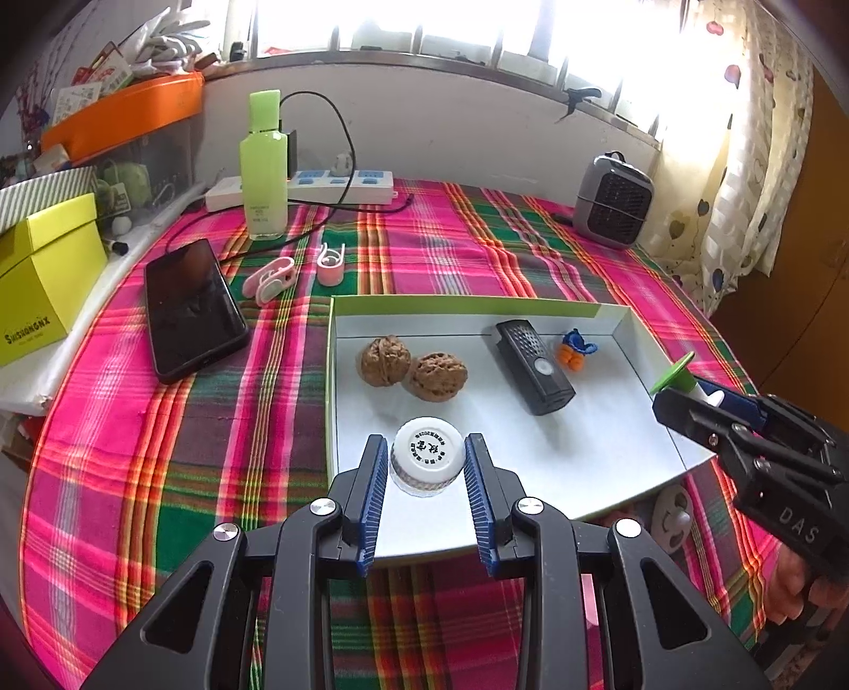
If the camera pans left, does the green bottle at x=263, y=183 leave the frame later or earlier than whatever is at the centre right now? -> Later.
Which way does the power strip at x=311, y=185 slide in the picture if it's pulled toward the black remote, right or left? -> Right.
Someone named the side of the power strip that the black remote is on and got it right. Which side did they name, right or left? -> Right.
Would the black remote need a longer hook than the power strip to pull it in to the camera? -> No.
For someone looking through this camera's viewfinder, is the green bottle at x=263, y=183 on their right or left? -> Left.
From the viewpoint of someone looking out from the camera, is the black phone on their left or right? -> Left.
